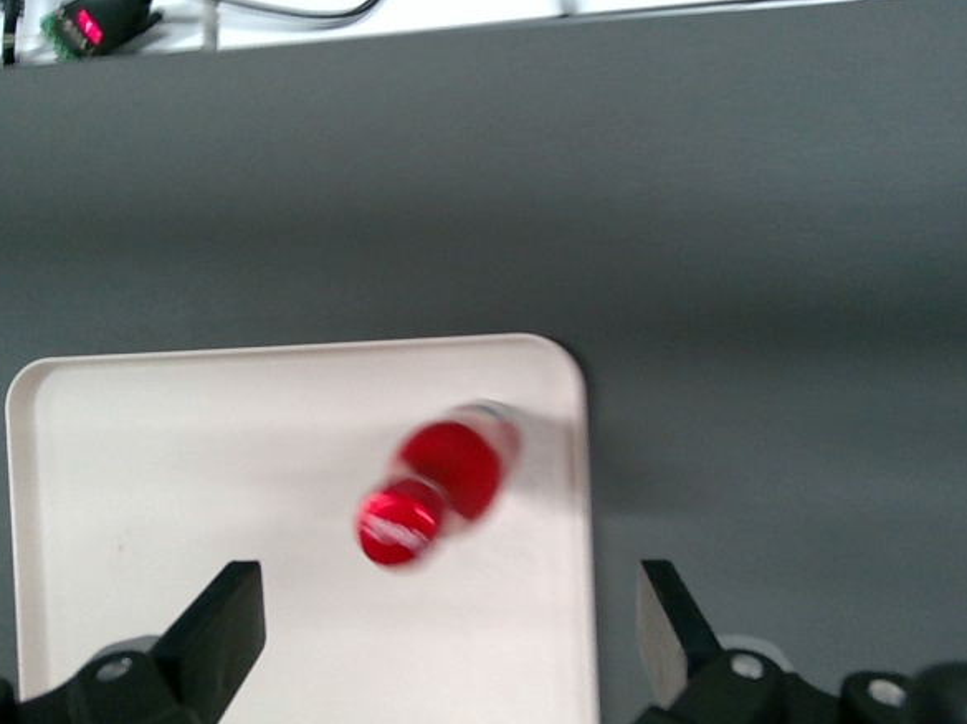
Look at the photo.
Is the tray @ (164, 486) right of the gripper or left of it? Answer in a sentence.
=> In this image, the tray @ (164, 486) sits on the gripper's left.
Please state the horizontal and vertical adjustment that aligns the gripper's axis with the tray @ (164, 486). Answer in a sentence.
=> The in-plane displacement from the gripper axis to the tray @ (164, 486) amounts to 200 mm to the left and 66 mm down.
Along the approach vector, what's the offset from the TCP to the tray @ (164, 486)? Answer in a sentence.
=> Depth-wise, along the approach, the tray @ (164, 486) lies in front of the fingers by 251 mm.
